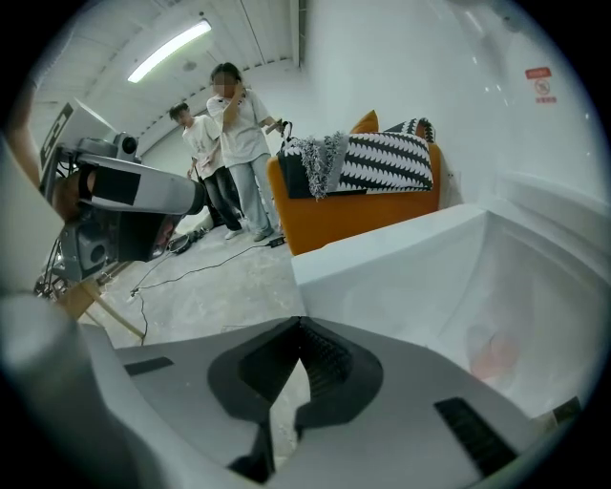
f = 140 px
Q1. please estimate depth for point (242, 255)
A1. 43.4 inches.

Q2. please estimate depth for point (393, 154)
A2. 14.3 inches.

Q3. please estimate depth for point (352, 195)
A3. 17.5 inches.

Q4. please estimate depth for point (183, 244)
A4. 68.1 inches.

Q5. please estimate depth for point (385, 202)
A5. 18.2 inches.

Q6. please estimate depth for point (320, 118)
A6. 70.5 inches.

